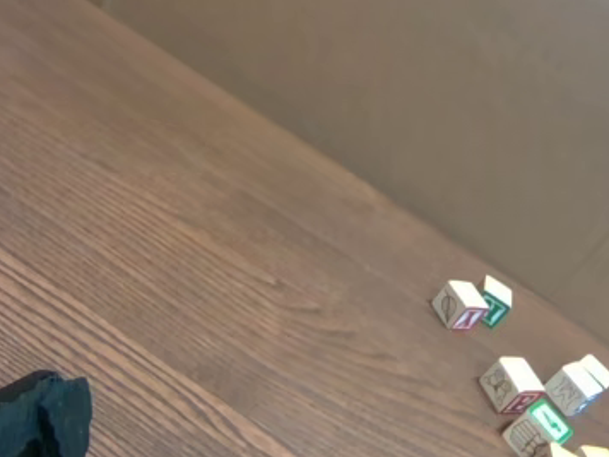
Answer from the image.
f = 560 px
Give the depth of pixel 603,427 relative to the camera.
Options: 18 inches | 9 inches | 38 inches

18 inches

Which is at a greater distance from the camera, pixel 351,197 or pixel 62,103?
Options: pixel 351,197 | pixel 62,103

pixel 351,197

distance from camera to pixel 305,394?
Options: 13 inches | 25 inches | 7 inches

13 inches

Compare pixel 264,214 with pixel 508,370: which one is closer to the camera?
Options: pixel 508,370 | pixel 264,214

pixel 508,370

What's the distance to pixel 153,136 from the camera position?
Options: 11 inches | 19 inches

19 inches

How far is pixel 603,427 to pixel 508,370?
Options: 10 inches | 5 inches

5 inches

